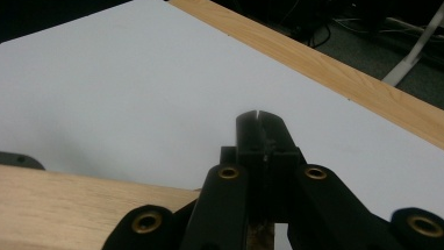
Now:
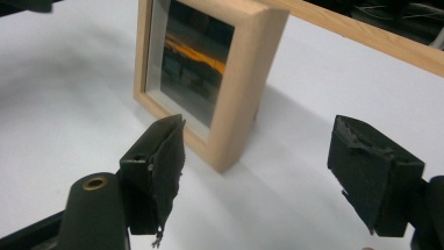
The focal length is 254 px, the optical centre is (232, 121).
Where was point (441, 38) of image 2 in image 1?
[413, 55]
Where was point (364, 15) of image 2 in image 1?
[341, 28]
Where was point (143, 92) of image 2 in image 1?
hidden
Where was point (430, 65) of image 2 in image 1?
[439, 133]
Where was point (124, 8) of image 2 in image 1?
[91, 52]
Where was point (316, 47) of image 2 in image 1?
[320, 114]
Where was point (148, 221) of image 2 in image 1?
on the gripper
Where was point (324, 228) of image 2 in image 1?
out of view
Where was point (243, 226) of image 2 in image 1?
out of view
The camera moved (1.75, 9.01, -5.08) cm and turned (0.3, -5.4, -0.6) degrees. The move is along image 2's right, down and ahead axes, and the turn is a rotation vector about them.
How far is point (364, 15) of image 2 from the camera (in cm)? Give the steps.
In image 1: (341, 28)
Lens distortion: small
Without the rotation = (341, 28) rotated by (-0.3, 5.4, 0.6) degrees = (371, 26)
Disparity in y = 26 - 15 = 11 px
Pixels from centre = 26 - 121 = -95 px
Depth = (focal length · move down - pixels from centre · move ahead) / disparity = (254 · 9.01 - (-95) · (-5.08)) / 11 = (2288.54 - 482.6) / 11 = 1805.94 / 11 = 164.2 cm
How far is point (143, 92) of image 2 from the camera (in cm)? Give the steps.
In image 1: hidden, so can't triangulate
Depth ≈ 23.4 cm
